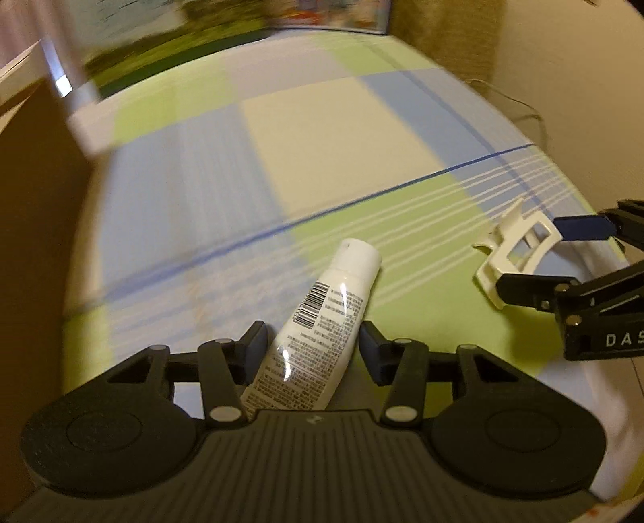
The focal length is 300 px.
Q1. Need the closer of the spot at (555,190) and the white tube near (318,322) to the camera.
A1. The white tube near (318,322), it seems.

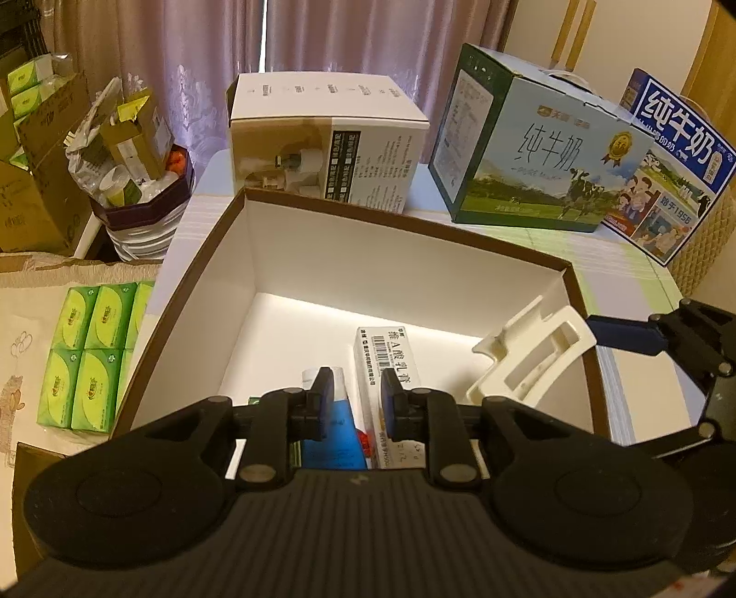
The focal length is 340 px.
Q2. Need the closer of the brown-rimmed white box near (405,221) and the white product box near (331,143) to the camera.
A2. The brown-rimmed white box, it seems.

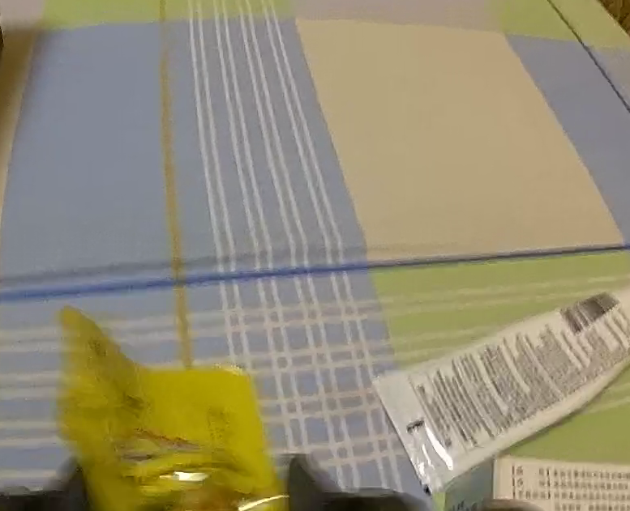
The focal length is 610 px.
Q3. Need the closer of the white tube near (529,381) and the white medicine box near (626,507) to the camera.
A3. The white medicine box, it seems.

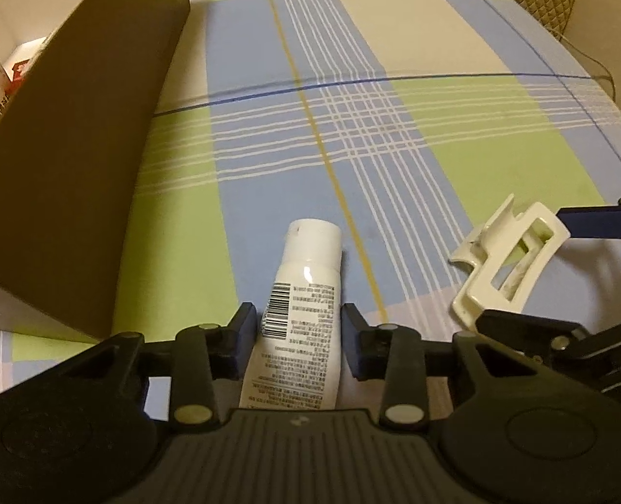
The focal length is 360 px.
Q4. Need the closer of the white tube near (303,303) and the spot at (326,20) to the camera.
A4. The white tube near (303,303), it seems.

